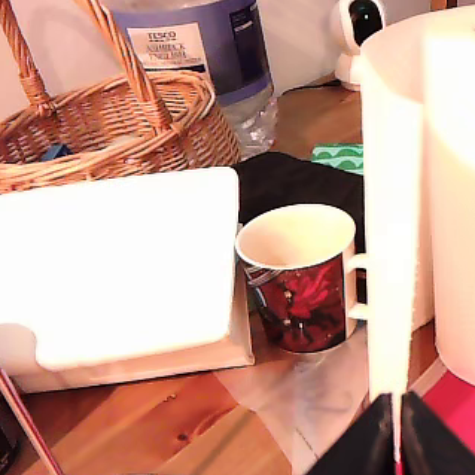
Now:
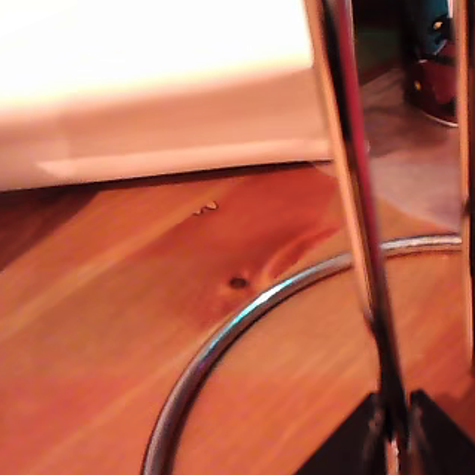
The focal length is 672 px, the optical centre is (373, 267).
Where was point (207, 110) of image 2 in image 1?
[170, 357]
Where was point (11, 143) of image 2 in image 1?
[80, 374]
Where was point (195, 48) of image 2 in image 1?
[164, 338]
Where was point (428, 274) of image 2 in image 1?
[268, 432]
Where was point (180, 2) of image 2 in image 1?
[159, 314]
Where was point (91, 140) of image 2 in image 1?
[116, 370]
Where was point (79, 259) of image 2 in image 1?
[107, 425]
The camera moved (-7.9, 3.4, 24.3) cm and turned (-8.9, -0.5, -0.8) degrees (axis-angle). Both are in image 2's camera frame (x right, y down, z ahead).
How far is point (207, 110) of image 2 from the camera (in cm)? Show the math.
In image 1: (170, 357)
Lens distortion: small
Without the rotation = (170, 357) rotated by (8.9, 0.5, 0.8) degrees = (178, 249)
Shift in y = 249 - 110 = 139 px
Pixels from centre = 249 - 267 = -18 px
Depth = (focal length · move down - pixels from centre · move ahead) / shift = (672 · 3.4 - (-18) · 24.3) / 139 = (2284.8 - (-437.4)) / 139 = 2722.2 / 139 = 19.6 cm
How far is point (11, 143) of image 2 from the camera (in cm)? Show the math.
In image 1: (80, 374)
Lens distortion: small
Without the rotation = (80, 374) rotated by (8.9, 0.5, 0.8) degrees = (90, 265)
Shift in y = 265 - 143 = 122 px
Pixels from centre = 265 - 267 = -2 px
Depth = (focal length · move down - pixels from centre · move ahead) / shift = (672 · 3.4 - (-2) · 24.3) / 122 = (2284.8 - (-48.6)) / 122 = 2333.4 / 122 = 19.1 cm
